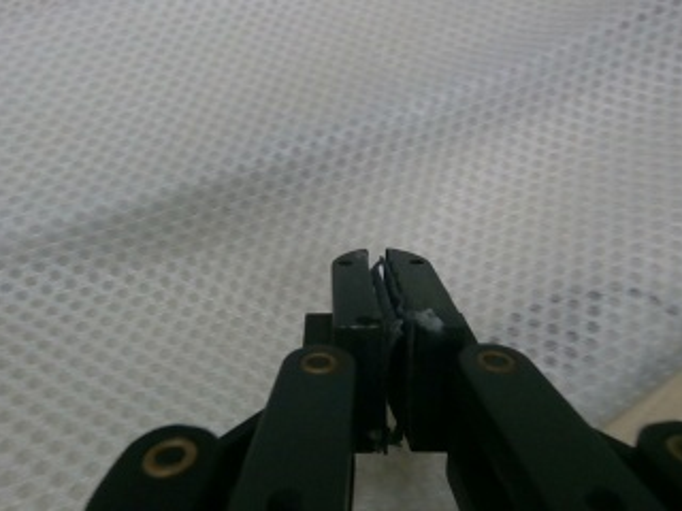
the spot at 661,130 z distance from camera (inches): 6.6
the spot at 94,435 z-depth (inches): 5.0
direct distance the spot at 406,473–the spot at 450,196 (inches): 3.5
